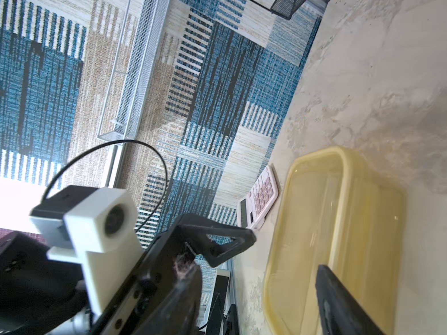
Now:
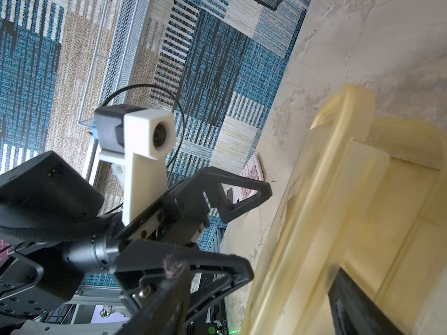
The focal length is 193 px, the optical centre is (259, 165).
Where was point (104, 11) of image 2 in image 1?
[123, 29]
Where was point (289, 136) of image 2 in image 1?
[305, 148]
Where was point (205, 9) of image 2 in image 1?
[219, 21]
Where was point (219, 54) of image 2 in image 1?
[232, 65]
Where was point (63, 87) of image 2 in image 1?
[84, 102]
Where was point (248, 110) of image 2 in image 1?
[262, 119]
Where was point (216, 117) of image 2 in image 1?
[229, 127]
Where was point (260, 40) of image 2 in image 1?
[274, 49]
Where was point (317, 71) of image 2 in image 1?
[335, 80]
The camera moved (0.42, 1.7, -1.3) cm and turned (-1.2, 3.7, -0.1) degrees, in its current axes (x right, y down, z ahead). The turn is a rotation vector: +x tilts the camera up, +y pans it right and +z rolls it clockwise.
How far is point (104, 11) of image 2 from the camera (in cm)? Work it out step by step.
Match in image 1: (123, 29)
Lens distortion: small, but non-square pixels can throw off triangulation
Estimated depth ~ 44.1 cm
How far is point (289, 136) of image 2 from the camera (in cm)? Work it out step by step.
Match in image 1: (305, 148)
Lens distortion: small
Corrected for the turn = (305, 148) rotated by (1.2, -3.7, 0.1) degrees = (292, 144)
Parallax in y = 144 - 136 = 8 px, too small to triangulate
Estimated depth ~ 39.6 cm
